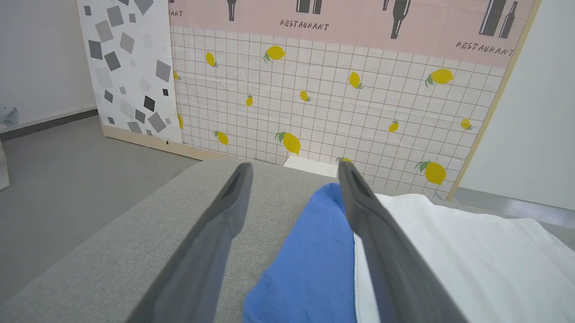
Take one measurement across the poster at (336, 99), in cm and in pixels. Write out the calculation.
Actual span: about 129.1 cm
Edges: (176, 99), (493, 99)
Span in pixels = 493 - 176 = 317 px
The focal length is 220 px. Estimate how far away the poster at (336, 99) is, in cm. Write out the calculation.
Distance from the camera = focal length * actual span / span in pixels = 220 * 129.1 / 317 = 89.6 cm
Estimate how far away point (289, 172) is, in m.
0.463
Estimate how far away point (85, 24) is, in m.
1.024
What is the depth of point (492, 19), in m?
0.650
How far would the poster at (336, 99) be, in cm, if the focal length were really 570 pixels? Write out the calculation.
Distance from the camera = focal length * actual span / span in pixels = 570 * 129.1 / 317 = 232.1 cm
